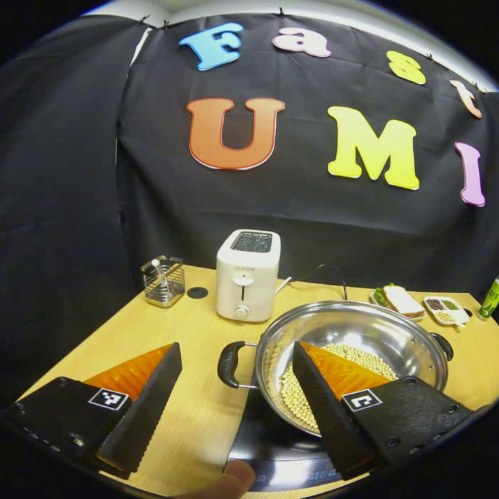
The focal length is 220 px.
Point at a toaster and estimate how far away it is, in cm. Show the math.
Location: (249, 248)
Edges: (216, 271), (276, 278)
Apparent size = sqrt((276 - 216)^2 + (278 - 271)^2) = 60 px
Real size: about 11.0 cm
Distance from the camera = focal length * real size / apparent size = 220 * 11.0 / 60 = 40.3 cm
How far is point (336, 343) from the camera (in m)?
0.293
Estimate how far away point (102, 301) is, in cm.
63.4
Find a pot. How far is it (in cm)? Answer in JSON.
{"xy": [360, 324], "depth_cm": 29.9}
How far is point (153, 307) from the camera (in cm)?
44.5
